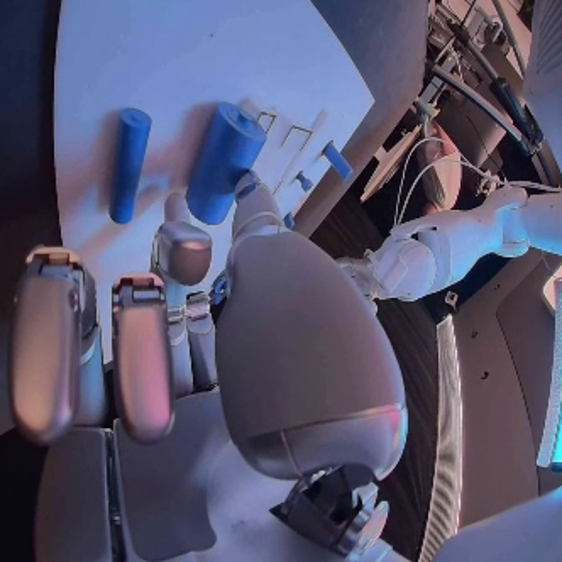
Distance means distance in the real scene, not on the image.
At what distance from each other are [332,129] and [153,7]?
0.830 feet

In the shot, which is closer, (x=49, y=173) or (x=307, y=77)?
(x=49, y=173)

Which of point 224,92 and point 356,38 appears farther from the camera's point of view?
point 356,38

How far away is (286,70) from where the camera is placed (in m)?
0.13

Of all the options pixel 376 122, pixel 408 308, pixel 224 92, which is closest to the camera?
pixel 224 92

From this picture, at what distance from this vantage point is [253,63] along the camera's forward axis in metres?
0.11

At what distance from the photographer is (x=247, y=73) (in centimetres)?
11.2

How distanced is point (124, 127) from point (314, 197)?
42.5cm

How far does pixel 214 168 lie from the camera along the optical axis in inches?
4.73

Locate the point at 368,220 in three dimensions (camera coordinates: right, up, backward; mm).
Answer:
(969, 504, -2418)

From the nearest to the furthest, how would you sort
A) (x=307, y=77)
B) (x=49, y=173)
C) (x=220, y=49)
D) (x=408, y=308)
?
1. (x=49, y=173)
2. (x=220, y=49)
3. (x=307, y=77)
4. (x=408, y=308)

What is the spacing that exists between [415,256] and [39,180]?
1.494 ft

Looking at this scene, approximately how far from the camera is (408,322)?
7.383 ft

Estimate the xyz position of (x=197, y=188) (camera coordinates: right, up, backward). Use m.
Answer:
(-0.052, 0.046, -0.131)

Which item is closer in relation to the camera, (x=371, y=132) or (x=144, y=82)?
(x=144, y=82)

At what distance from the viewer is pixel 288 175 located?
25.4 cm

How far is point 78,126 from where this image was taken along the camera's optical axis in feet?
0.19

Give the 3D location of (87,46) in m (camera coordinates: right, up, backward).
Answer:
(-0.063, 0.066, -0.042)

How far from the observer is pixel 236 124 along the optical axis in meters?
0.11

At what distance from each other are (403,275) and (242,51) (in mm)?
372

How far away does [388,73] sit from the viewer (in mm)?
276

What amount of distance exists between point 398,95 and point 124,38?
0.53m
